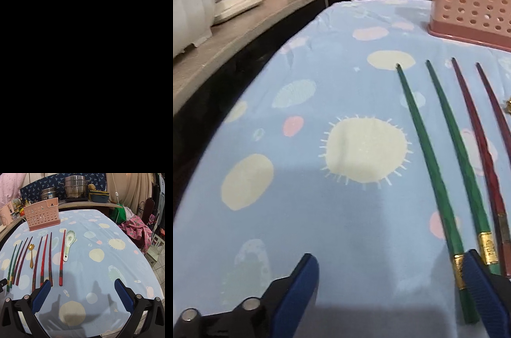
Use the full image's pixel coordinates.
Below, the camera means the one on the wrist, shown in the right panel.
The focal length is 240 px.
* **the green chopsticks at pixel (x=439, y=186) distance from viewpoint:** 5.6 in
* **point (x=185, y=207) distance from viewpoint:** 6.8 in
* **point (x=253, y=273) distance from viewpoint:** 5.1 in
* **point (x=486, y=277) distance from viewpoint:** 2.9 in
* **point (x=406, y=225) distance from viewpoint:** 5.2 in
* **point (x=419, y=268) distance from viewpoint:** 4.5 in
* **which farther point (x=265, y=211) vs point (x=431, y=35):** point (x=431, y=35)
